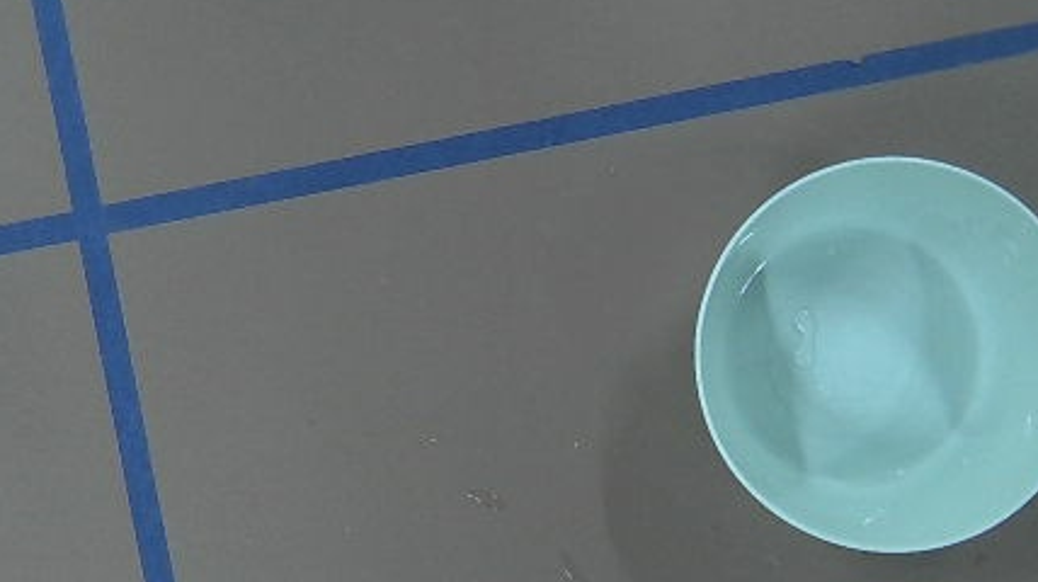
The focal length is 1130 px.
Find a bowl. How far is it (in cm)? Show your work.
Location: (1014, 294)
Edge pixels: (893, 156), (893, 554)
Span in the image = 554 - 156 = 398 px
True span ≈ 12.5 cm
Distance = focal length · true span / span in the image = 1130 · 12.5 / 398 = 35.5 cm
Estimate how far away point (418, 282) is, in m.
0.39
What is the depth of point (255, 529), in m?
0.39
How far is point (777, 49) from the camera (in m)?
0.39
